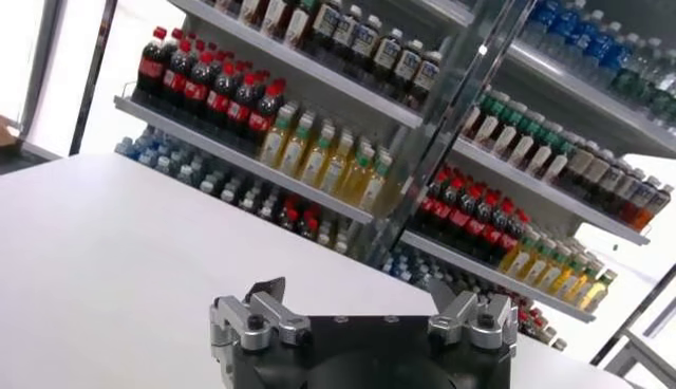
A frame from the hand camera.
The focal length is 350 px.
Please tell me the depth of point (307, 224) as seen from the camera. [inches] 47.4
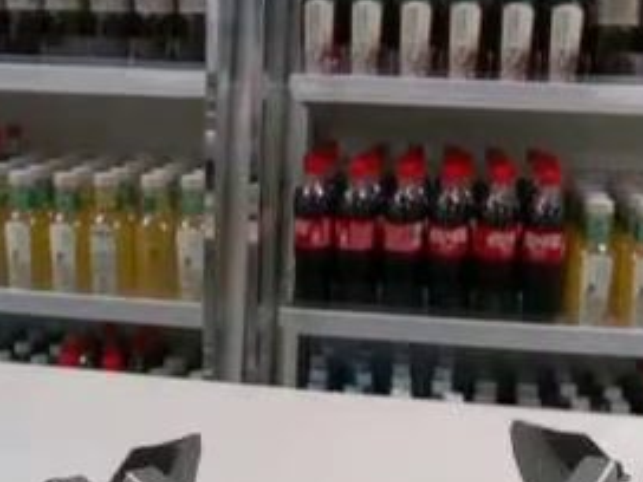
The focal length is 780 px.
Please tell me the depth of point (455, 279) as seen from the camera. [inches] 46.6
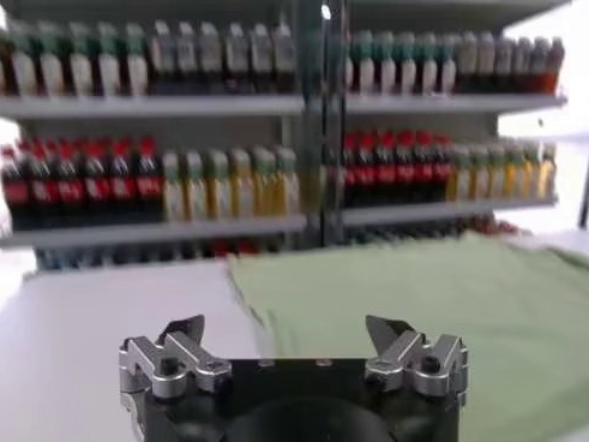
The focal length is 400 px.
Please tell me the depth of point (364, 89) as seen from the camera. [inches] 37.1
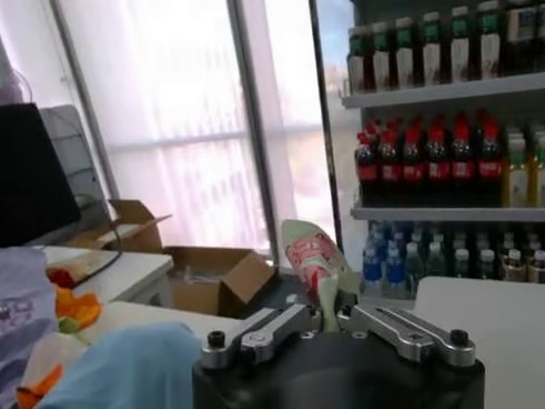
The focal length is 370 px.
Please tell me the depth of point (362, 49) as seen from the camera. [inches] 41.6
